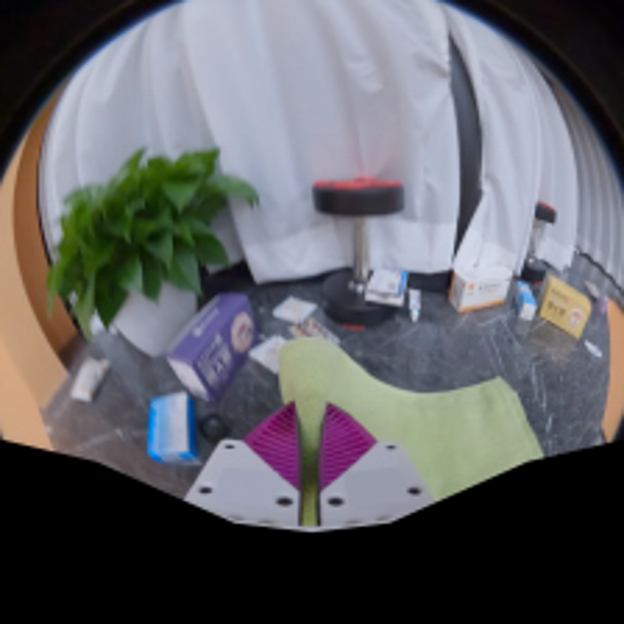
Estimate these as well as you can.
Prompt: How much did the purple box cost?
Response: The photo can't tell me its price.

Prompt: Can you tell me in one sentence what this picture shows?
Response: A gripper with purple fingers is at a pale green cloth on a dark floor, with scattered boxes, a leafy potted plant, a stool and white curtains beyond.

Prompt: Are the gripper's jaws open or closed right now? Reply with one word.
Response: Closed

Prompt: Estimate the distance that separates the round stool at (357,201) and the potted green plant at (140,229).
Response: Roughly 0.309 m in a straight line.

Prompt: distance camera the round stool at (357,201)
Response: Around 0.334 m.

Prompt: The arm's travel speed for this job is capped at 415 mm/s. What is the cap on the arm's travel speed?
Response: 415 mm/s

